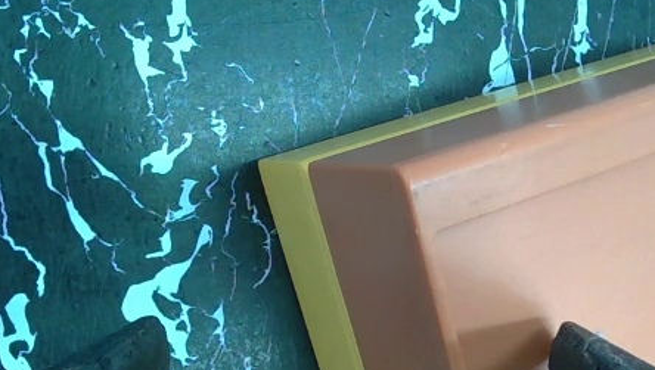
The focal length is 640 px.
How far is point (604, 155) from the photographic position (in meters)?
0.140

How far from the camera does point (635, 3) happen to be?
0.322 meters

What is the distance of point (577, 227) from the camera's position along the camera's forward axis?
0.461 ft

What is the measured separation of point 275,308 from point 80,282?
78 mm

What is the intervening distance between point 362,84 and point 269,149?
0.163 feet

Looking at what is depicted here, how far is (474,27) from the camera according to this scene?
0.296 meters

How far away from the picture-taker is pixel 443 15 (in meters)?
0.290

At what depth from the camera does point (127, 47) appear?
0.252m

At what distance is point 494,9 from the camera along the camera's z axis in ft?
0.979

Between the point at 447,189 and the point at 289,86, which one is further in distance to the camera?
the point at 289,86

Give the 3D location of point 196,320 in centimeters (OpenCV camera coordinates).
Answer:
(-5.4, 5.6, 26.3)

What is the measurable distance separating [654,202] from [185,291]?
18.2 cm

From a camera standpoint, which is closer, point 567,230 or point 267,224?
point 567,230

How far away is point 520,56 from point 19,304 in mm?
240

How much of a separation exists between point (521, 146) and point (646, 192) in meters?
0.038

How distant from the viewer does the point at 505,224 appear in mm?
133

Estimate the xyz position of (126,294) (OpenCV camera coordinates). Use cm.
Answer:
(-7.9, 4.4, 25.5)

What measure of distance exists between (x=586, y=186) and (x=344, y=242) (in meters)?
0.060

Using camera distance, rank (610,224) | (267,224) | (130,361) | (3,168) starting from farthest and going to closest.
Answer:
(267,224) > (3,168) > (610,224) > (130,361)

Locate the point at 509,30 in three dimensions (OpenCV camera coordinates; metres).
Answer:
(0.085, -0.072, 0.301)

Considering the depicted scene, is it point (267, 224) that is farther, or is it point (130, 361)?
point (267, 224)

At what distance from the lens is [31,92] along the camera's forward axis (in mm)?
243

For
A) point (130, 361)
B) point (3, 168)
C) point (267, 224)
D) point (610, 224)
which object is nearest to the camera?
point (130, 361)
